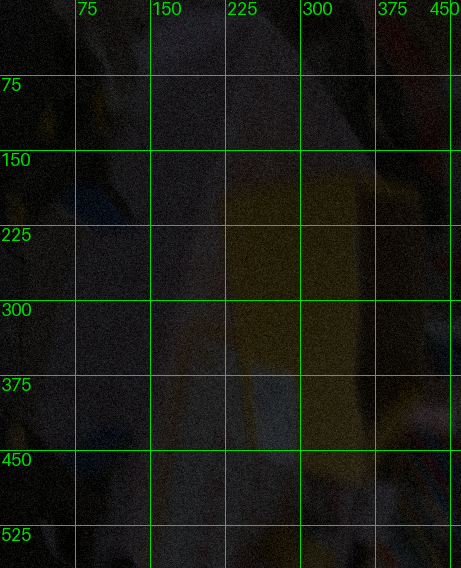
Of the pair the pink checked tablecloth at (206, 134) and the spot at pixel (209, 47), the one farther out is the spot at pixel (209, 47).
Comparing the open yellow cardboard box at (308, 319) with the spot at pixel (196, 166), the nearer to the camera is the open yellow cardboard box at (308, 319).
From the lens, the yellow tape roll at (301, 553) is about 32.2 centimeters away.
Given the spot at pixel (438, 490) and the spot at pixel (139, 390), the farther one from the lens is the spot at pixel (438, 490).
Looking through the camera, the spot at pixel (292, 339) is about 28.8 centimeters away.
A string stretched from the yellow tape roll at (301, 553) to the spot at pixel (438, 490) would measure 49.9 centimeters.
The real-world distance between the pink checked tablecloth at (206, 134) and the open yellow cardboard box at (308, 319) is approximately 18.8 centimeters.
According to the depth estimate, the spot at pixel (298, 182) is 25.9 centimeters from the camera.
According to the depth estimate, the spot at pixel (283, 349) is 29.6 centimeters from the camera.
